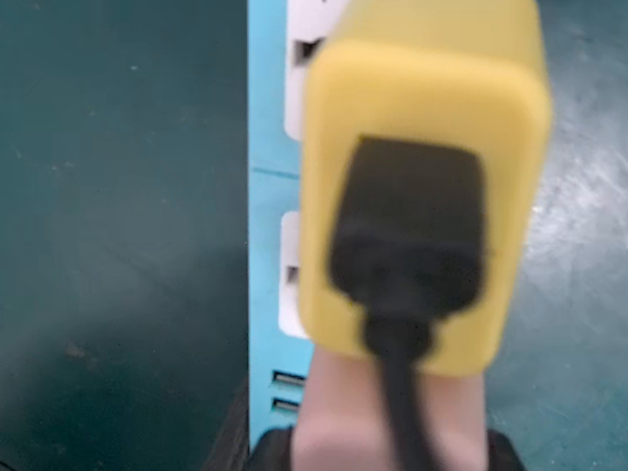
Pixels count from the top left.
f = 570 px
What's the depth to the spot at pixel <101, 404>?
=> about 230 millimetres
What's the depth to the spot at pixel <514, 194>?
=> about 70 millimetres
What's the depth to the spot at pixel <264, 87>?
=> about 106 millimetres
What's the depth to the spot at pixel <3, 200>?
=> about 188 millimetres
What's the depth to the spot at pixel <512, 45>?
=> about 67 millimetres
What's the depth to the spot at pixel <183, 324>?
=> about 201 millimetres
